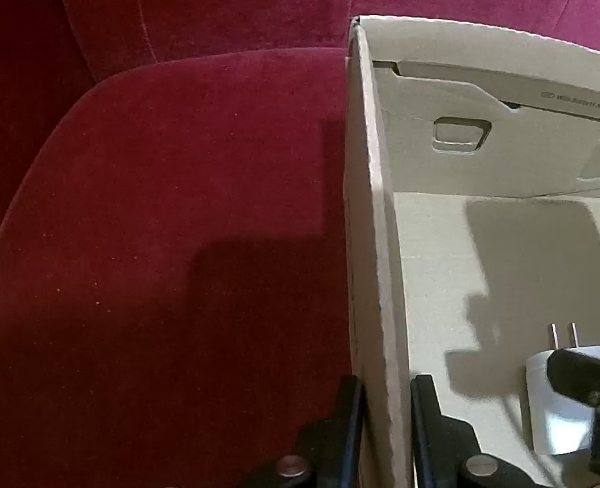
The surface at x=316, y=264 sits 21.2 cm from the camera.
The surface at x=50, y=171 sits 27.8 cm from the camera.
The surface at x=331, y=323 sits 19.4 cm from the camera.
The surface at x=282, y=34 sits 32.4 cm from the camera.
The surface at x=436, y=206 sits 22.4 cm from the camera.
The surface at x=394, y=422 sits 7.5 cm from the camera.
